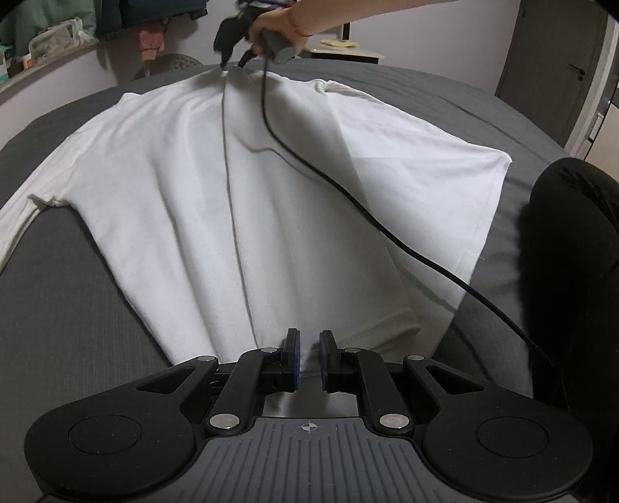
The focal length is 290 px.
Question: What's the range from the camera to the surface at column 309, row 345, in inches? Roughly is fine.
Answer: Around 6 in

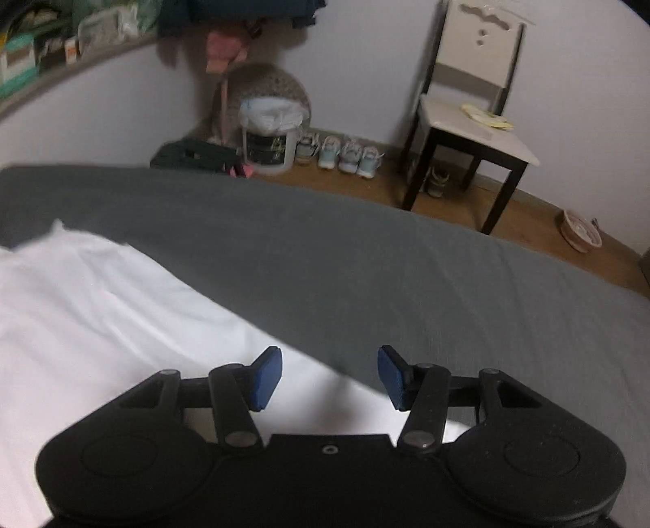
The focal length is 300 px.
Question: What's the range from the camera to the surface at column 194, row 65, in inches? Roughly is fine.
Answer: Around 40 in

